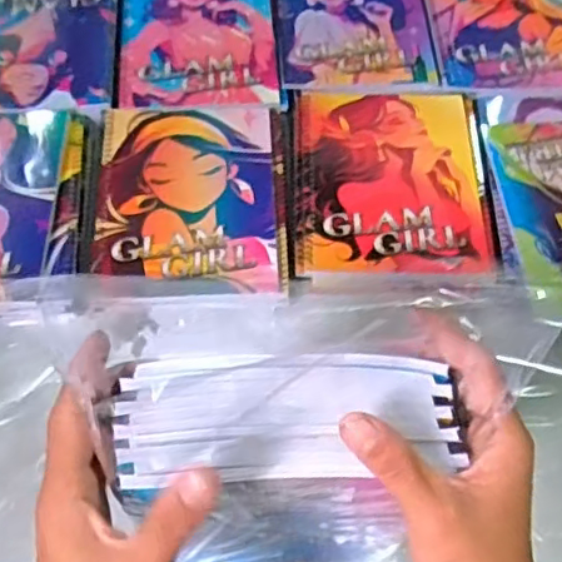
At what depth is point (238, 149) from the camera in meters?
0.635

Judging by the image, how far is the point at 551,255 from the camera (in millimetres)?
575

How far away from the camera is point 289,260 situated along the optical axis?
0.581 meters

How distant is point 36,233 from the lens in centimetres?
58.2

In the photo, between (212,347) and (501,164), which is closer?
(212,347)

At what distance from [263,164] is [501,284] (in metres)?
0.222

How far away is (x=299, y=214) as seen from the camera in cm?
59.8

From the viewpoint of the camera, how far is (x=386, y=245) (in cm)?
58.3

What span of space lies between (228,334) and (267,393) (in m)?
0.243

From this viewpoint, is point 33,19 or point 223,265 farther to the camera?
point 33,19

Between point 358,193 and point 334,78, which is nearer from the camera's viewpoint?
point 358,193

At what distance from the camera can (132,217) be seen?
1.950ft

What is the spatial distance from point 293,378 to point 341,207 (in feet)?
0.965

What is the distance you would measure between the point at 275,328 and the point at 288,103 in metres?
0.226

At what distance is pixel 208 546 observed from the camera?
1.557 feet

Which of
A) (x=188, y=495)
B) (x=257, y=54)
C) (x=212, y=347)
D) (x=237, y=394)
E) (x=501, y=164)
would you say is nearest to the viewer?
(x=188, y=495)

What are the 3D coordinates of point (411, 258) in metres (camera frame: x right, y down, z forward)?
(0.103, -0.018, 0.575)

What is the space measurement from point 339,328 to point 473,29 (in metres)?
0.347

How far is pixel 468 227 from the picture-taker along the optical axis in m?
0.591

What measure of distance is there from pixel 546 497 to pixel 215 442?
0.302m

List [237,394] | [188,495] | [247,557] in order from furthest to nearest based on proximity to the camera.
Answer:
1. [247,557]
2. [237,394]
3. [188,495]

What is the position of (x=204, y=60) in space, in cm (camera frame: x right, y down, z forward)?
(-7.3, -21.0, 69.4)

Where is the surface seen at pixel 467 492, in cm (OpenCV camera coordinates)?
(7.7, 8.7, 29.7)
